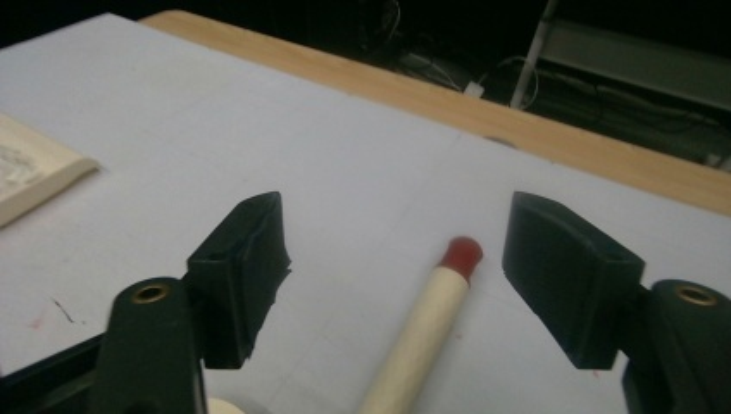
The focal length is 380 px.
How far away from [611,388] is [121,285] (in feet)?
0.909

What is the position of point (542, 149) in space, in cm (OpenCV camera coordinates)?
(16.9, -5.6, 35.4)

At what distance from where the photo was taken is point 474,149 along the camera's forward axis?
0.322 m

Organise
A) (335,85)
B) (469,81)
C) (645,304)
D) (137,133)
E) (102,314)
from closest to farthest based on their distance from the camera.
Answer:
(645,304) < (102,314) < (137,133) < (335,85) < (469,81)

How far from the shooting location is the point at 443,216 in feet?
0.880

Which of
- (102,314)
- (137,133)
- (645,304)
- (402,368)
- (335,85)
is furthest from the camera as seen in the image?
(335,85)

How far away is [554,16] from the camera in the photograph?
1.306 m

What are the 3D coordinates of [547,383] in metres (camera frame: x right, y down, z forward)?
(0.094, 0.090, 0.191)

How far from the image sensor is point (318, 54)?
0.477 m

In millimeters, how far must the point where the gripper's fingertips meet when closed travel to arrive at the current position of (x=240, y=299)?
53

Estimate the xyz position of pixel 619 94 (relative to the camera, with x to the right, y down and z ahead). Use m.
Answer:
(1.112, -0.496, 1.613)

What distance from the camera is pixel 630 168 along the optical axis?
340mm

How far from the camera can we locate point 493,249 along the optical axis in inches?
9.81

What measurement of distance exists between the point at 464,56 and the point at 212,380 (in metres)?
1.768

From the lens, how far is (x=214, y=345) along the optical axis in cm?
7.3

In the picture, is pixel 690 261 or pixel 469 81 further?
pixel 469 81

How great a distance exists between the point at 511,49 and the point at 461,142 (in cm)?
139.6

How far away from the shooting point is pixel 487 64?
161.6cm

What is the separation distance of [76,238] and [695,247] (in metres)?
0.417

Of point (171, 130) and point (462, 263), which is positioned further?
point (171, 130)

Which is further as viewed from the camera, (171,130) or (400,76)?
(400,76)

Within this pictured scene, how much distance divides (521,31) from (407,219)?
4.803 ft

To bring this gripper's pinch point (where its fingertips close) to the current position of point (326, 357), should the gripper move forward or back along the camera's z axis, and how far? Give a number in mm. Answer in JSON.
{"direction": "forward", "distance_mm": 84}

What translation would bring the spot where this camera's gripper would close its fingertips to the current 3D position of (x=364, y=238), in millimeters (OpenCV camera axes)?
(-9, 13, 140)

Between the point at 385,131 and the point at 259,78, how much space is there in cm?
15.8

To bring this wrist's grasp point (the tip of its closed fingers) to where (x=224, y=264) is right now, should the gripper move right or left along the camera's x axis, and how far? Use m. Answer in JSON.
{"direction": "left", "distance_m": 0.034}

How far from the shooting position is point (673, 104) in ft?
5.036
